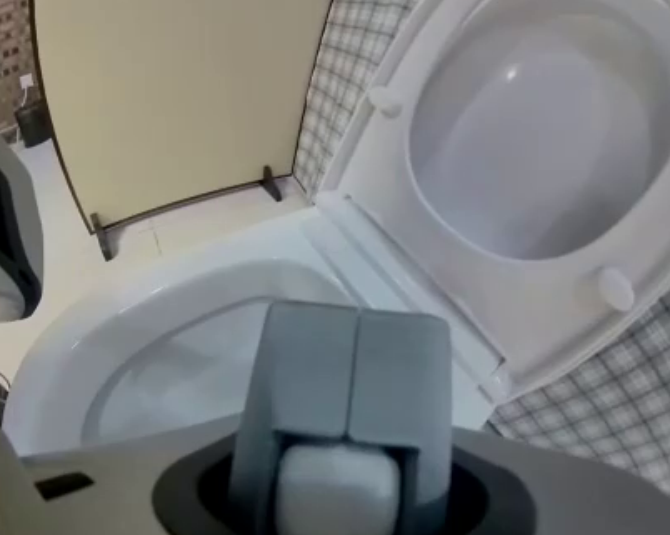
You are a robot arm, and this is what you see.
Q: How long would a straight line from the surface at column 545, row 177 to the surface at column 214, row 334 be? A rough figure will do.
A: 468mm
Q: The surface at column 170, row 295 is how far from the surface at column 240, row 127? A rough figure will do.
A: 861mm
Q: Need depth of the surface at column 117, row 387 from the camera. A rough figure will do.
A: 232mm
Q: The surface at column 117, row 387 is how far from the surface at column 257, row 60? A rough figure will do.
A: 985mm
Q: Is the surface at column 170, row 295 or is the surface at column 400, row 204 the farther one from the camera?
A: the surface at column 400, row 204
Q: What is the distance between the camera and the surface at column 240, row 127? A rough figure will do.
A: 869mm
